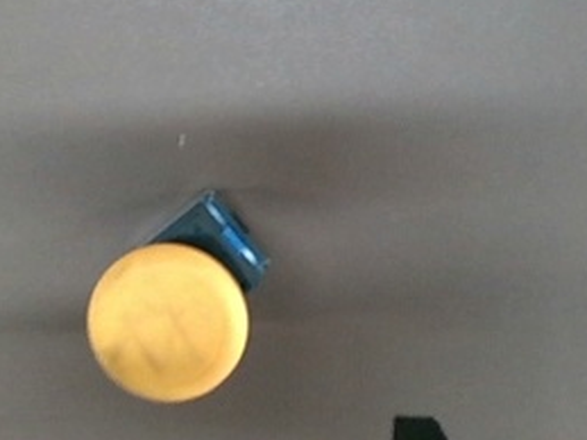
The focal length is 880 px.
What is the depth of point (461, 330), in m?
0.282
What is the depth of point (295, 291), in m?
0.286
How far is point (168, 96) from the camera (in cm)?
28.5
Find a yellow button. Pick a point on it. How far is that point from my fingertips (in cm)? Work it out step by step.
Where the fingertips would meet: at (142, 438), depth ≈ 16.4 cm
Yellow button: at (166, 309), depth ≈ 21.0 cm
Ahead = object depth - fingertip depth = 21.0 - 16.4 = 4.6 cm
Right of the fingertips ≈ 0.3 cm
Down from the fingertips ≈ -1.4 cm
Total distance = √(ahead² + right² + down²) = √(4.6² + 0.3² + (-1.4)²) = 4.8 cm
